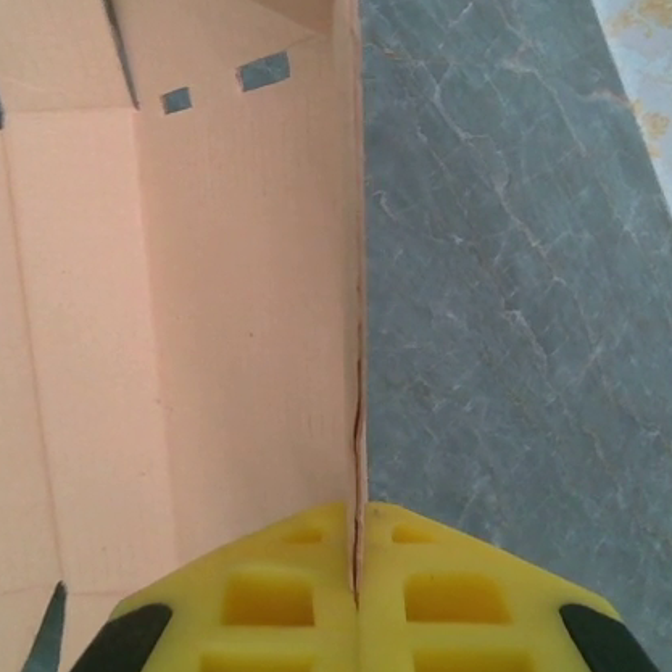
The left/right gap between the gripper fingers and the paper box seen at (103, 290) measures 79mm left.
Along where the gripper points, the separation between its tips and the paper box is 104mm.
